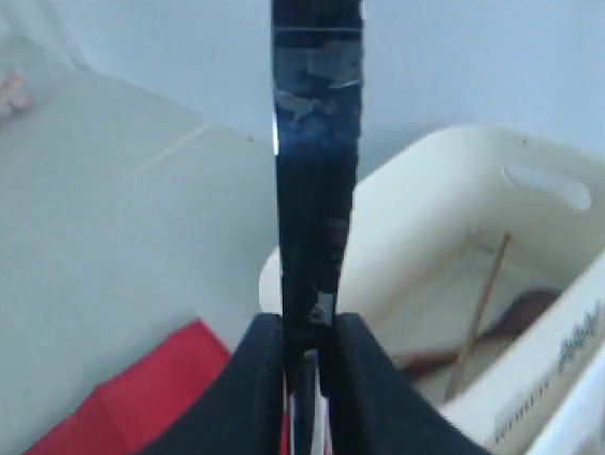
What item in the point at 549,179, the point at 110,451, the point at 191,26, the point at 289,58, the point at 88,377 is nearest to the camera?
the point at 289,58

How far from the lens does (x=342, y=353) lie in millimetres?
98

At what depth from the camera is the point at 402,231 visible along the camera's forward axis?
0.472 metres

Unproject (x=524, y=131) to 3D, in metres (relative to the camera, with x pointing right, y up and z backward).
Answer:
(0.177, 0.076, -0.420)

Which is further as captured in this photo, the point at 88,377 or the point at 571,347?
the point at 88,377

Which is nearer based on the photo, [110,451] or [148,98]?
[110,451]

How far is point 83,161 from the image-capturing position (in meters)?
0.960

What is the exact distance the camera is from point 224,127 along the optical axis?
0.894m

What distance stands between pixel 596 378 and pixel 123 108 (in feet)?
3.257

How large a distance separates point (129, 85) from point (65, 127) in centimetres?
16.6

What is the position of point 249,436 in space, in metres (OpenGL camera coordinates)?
(-0.007, -0.028, -0.072)

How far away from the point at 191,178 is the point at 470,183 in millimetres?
462

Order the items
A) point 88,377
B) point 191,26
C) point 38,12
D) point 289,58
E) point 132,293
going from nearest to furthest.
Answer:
point 289,58, point 88,377, point 132,293, point 191,26, point 38,12

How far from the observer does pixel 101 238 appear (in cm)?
76.0

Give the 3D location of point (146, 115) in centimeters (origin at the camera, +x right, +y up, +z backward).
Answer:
(-30.3, 21.7, -102.5)

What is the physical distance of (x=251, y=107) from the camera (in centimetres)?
77.6

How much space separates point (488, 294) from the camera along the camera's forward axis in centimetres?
48.9

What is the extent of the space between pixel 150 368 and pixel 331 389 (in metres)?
0.463

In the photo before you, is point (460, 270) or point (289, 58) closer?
point (289, 58)

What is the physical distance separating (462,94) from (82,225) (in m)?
0.596

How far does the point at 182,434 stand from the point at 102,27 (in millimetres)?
1175

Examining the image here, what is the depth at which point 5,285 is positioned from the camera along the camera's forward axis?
745 millimetres

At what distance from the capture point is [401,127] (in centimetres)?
53.6
